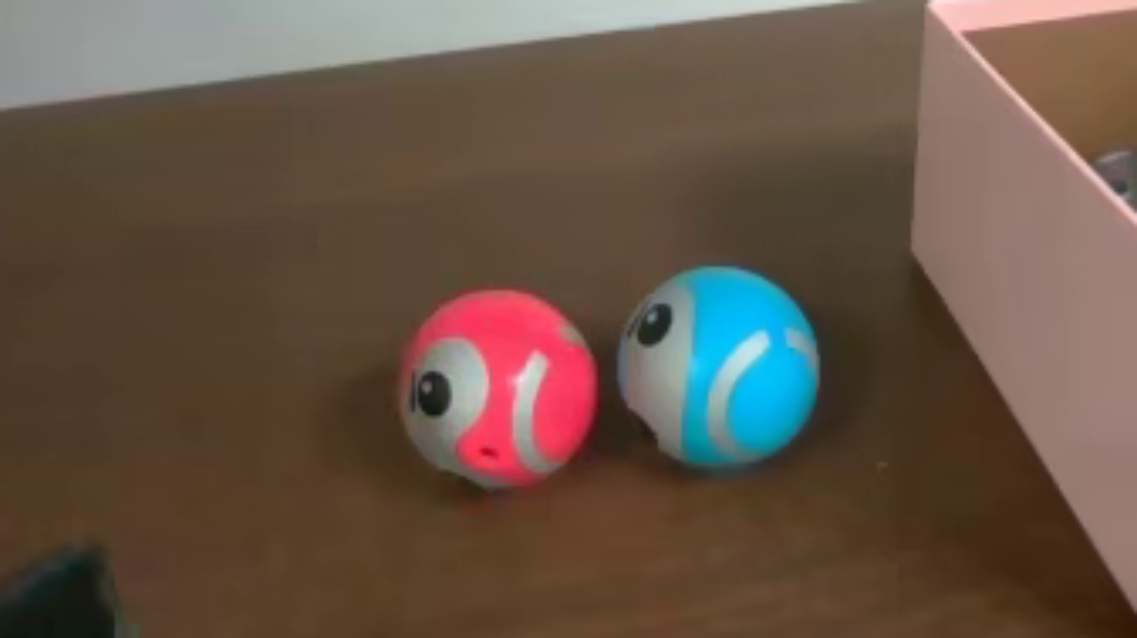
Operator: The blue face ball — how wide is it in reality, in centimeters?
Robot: 5.4 centimeters.
